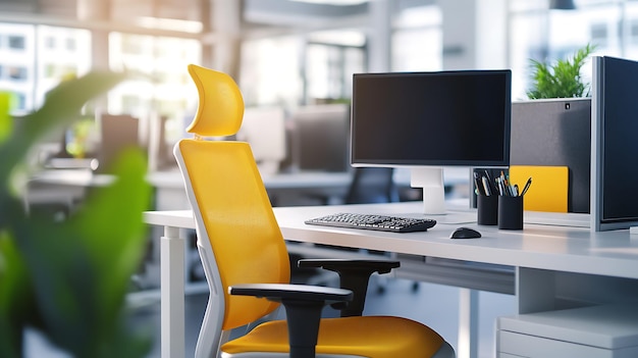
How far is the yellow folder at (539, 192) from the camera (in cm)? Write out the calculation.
Edges: (509, 178), (569, 178)
Physical size ≈ 18.0 cm
Size in the image = 569 - 509 = 60 px
Focal length ≈ 810 px
Depth = focal length × physical size / size in the image = 810 × 18.0 / 60 = 243.0 cm
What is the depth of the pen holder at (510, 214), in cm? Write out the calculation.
Edges: (510, 195), (510, 230)
Physical size ≈ 8.5 cm
Size in the image = 230 - 195 = 35 px
Depth = focal length × physical size / size in the image = 810 × 8.5 / 35 = 196.7 cm
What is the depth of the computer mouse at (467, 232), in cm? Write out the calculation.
Edges: (450, 235), (481, 235)
Physical size ≈ 6.8 cm
Size in the image = 481 - 450 = 31 px
Depth = focal length × physical size / size in the image = 810 × 6.8 / 31 = 177.7 cm
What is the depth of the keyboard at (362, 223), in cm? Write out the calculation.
Edges: (314, 218), (432, 227)
Physical size ≈ 29.0 cm
Size in the image = √((432 - 314)² + (227 - 218)²) = 118 px
Depth = focal length × physical size / size in the image = 810 × 29.0 / 118 = 199.1 cm
